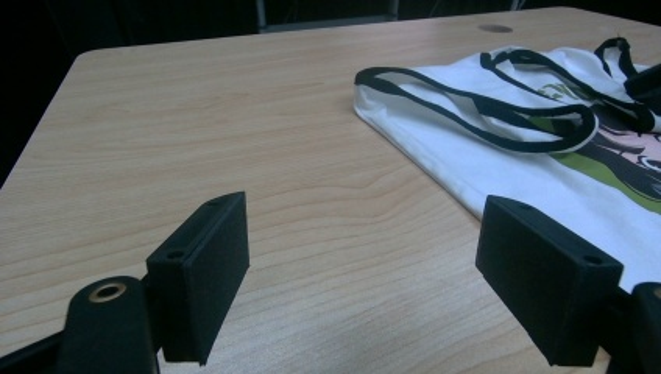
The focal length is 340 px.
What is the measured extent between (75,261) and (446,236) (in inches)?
7.11

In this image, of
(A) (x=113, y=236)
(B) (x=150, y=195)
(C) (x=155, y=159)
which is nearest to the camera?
(A) (x=113, y=236)

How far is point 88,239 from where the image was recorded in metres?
0.169

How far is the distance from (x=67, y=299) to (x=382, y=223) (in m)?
0.147

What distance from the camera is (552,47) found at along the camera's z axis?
0.430 metres

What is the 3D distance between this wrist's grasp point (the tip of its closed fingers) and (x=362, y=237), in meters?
0.062

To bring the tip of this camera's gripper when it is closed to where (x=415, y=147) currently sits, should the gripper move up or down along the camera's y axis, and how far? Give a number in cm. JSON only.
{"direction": "up", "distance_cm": 3.3}

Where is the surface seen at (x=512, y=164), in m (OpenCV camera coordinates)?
(0.116, -0.014, 0.212)

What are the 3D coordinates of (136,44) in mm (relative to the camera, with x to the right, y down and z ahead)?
(-707, -523, 1228)

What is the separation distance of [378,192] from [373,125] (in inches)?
3.04

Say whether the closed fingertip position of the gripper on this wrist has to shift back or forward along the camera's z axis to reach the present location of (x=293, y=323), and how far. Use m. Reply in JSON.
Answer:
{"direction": "forward", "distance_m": 0.022}

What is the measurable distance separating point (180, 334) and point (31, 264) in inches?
5.57

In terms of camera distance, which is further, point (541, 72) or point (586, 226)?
point (541, 72)

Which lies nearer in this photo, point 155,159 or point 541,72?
point 155,159

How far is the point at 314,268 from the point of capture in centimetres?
15.6

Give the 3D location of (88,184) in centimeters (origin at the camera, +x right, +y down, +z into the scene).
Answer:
(-14.6, -0.1, 20.3)

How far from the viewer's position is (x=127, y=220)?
0.179 metres

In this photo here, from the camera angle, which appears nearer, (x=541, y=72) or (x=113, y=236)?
(x=113, y=236)

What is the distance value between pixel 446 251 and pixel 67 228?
0.636 feet

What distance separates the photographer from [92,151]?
0.231 m

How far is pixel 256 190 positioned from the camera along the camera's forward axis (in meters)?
0.199

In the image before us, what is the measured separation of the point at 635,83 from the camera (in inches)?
10.82

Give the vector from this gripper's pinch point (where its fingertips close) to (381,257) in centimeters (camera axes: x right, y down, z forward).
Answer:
(1.4, 2.7, 4.8)

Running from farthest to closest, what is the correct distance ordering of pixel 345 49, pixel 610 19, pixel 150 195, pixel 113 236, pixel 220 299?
1. pixel 610 19
2. pixel 345 49
3. pixel 150 195
4. pixel 113 236
5. pixel 220 299

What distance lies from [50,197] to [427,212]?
0.710 feet

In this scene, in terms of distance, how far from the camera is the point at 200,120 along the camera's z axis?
0.267 meters

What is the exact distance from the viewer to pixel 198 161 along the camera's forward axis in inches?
8.77
